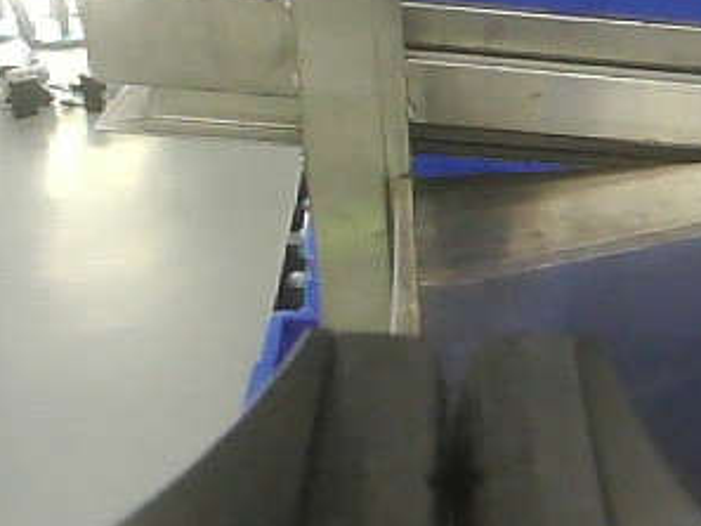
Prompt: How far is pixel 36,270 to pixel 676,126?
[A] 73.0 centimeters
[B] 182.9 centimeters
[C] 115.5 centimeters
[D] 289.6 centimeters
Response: [B]

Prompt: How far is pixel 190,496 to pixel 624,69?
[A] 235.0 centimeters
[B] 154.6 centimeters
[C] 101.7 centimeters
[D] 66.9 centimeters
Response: [D]

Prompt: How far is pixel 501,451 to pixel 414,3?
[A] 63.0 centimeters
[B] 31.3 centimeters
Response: [A]

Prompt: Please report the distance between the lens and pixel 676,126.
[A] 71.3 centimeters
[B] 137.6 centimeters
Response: [A]

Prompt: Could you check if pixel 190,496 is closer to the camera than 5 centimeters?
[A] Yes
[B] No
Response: [B]

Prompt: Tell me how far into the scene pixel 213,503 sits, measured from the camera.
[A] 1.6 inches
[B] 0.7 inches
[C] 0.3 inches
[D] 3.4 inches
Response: [D]

